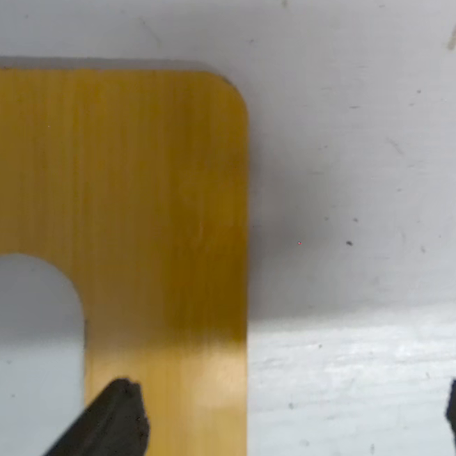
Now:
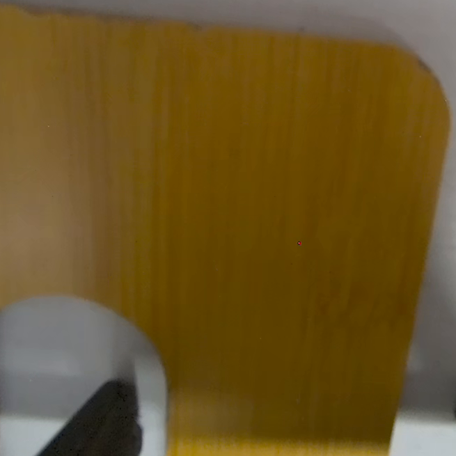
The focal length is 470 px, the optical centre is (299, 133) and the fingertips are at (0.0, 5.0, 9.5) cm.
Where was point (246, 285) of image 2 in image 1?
[134, 232]
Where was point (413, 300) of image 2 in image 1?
[244, 231]
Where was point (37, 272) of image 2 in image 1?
out of view
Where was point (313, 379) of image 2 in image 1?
[186, 299]
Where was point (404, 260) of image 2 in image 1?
[235, 204]
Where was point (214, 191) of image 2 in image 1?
[111, 169]
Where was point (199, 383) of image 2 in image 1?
[105, 307]
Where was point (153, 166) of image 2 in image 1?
[73, 155]
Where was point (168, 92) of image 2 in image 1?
[82, 109]
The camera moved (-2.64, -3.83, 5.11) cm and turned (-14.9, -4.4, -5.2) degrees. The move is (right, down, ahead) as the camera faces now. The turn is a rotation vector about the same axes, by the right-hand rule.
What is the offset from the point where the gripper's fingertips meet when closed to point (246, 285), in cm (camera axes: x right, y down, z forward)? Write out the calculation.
In image 1: (134, 232)
Lens distortion: small
Without the rotation = (134, 232) rotated by (14.9, 4.4, 5.2) degrees = (174, 94)
Parallax in y = 94 − 285 = -191 px
Pixels from centre = 94 − 133 = -39 px
Depth = (focal length × move down − pixels from centre × move ahead) ÷ parallax = (470 × (-3.83) − (-39) × 5.11) ÷ (-191) = (-1800.1 − (-199.29)) ÷ (-191) = -1600.81 ÷ (-191) = 8.4 cm
Right of the camera ≈ -0.9 cm
Down from the camera ≈ 2.5 cm
From the fingertips = (right, down, depth) − fingertips = (-0.9, 2.5, 8.4) − (0.0, 5.0, 9.5) = (-0.9, -2.5, -1.1) cm
Between the fingers? no
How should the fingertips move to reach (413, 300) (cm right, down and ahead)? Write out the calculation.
In image 1: (244, 231)
Lens distortion: small
Without the rotation = (244, 231) rotated by (14.9, 4.4, 5.2) degrees = (278, 104)
Parallax in y = 104 − 300 = -196 px
Pixels from centre = 104 − 133 = -29 px
Depth = (focal length × move down − pixels from centre × move ahead) ÷ parallax = (470 × (-3.83) − (-29) × 5.11) ÷ (-196) = (-1800.1 − (-148.19)) ÷ (-196) = -1651.91 ÷ (-196) = 8.4 cm
Right of the camera ≈ 2.0 cm
Down from the camera ≈ 2.8 cm
From the fingertips = (right, down, depth) − fingertips = (2.0, 2.8, 8.4) − (0.0, 5.0, 9.5) = (2.0, -2.2, -1.1) cm
Between the fingers? no
